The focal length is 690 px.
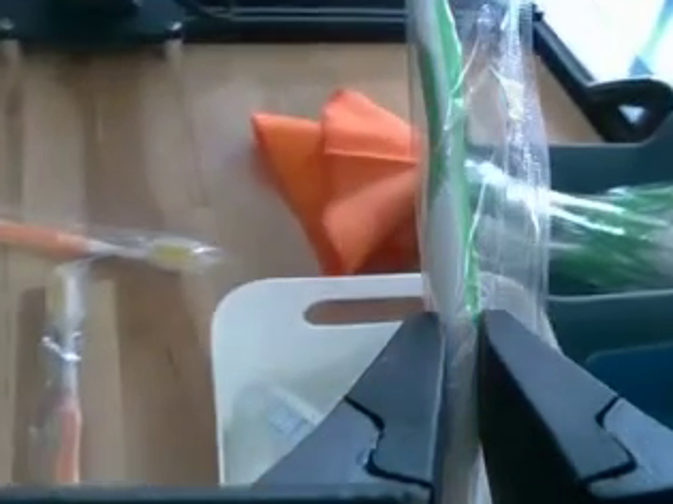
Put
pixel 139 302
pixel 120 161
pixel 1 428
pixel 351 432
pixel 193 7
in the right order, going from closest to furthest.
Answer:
pixel 351 432 < pixel 1 428 < pixel 139 302 < pixel 120 161 < pixel 193 7

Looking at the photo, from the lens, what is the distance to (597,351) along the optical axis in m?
0.315

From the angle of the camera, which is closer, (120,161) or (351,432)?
(351,432)

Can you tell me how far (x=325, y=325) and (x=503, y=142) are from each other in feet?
0.692

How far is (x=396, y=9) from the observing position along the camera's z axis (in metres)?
0.591

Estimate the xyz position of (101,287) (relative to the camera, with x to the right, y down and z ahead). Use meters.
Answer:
(-0.119, 0.018, 0.366)

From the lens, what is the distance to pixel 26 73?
18.55 inches

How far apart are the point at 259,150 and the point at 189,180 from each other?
53 mm

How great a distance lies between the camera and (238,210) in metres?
0.416

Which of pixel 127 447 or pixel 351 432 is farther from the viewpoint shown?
pixel 127 447

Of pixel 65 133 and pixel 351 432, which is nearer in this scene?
pixel 351 432

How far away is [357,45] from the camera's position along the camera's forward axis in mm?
561

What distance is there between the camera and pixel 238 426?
310 millimetres

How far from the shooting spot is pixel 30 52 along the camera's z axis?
48.8 centimetres

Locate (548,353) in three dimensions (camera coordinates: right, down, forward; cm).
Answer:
(2.7, 1.3, 8.5)

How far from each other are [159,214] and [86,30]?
168 mm

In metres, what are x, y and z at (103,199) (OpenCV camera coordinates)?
(-0.132, -0.030, 0.407)

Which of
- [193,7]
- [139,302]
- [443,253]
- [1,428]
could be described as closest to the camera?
[443,253]

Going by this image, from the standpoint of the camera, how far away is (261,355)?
0.306 meters

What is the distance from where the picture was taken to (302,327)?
0.305 m

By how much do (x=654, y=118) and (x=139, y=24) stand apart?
38.8 centimetres

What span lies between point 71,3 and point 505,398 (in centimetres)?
48.8

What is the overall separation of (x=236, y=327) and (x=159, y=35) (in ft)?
0.949
